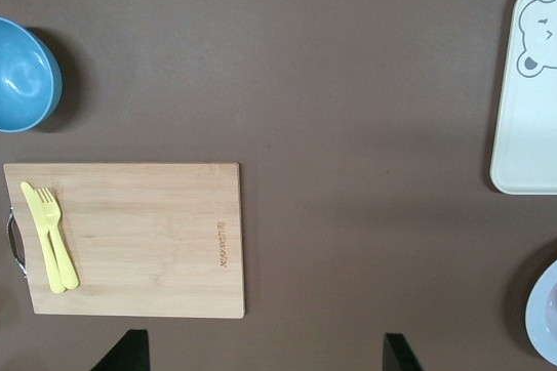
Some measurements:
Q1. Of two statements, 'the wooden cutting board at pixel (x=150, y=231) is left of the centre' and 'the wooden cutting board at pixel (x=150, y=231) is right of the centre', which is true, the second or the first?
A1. the first

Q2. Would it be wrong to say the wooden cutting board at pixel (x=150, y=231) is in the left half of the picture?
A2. no

